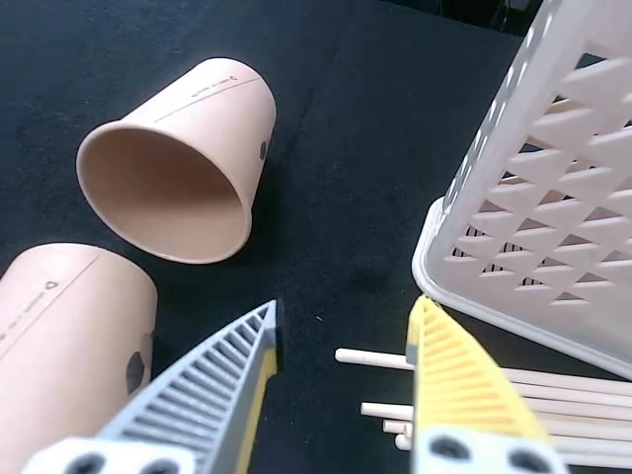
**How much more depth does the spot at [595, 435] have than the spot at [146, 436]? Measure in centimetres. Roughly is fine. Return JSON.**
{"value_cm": 11}

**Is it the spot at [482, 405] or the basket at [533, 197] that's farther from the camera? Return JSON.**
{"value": "basket at [533, 197]"}

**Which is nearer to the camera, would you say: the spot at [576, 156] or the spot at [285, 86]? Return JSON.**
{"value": "spot at [576, 156]"}

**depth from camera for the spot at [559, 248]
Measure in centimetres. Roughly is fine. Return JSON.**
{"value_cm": 17}

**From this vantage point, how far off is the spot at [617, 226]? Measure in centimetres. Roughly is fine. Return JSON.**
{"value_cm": 16}

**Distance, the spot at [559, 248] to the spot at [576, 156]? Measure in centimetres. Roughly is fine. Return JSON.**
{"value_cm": 4}

